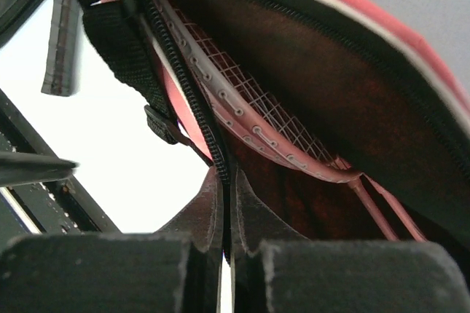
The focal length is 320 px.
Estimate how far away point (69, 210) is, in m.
0.386
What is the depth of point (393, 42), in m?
0.098
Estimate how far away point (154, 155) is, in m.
0.351
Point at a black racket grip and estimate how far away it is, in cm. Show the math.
Location: (59, 85)
Endpoints: (51, 28), (77, 31)
Span in pixels = √((77 − 51)² + (31 − 28)²) = 26 px
Physical span ≈ 2.9 cm
Depth = focal length × physical span / span in pixels = 320 × 2.9 / 26 = 35.7 cm
